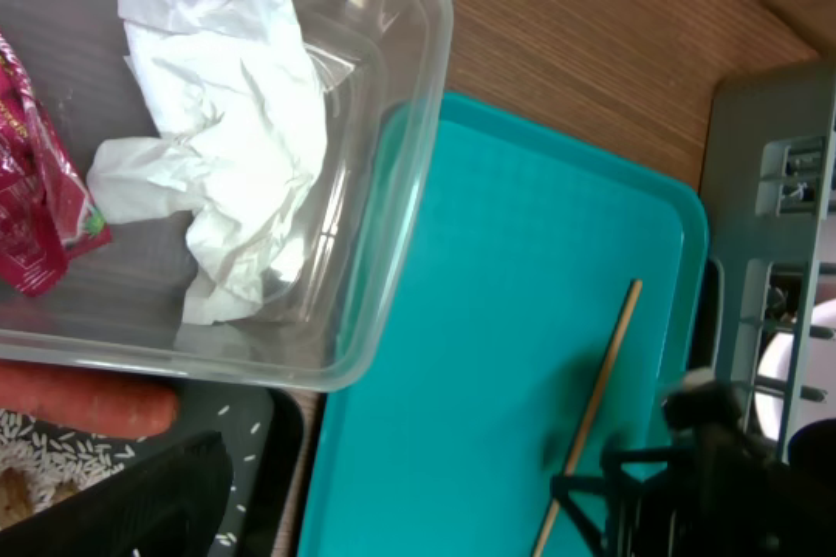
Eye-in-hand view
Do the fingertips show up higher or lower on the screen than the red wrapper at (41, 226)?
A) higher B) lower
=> B
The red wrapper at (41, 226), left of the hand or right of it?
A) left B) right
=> A
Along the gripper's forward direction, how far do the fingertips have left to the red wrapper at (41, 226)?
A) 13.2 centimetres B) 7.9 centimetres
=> A
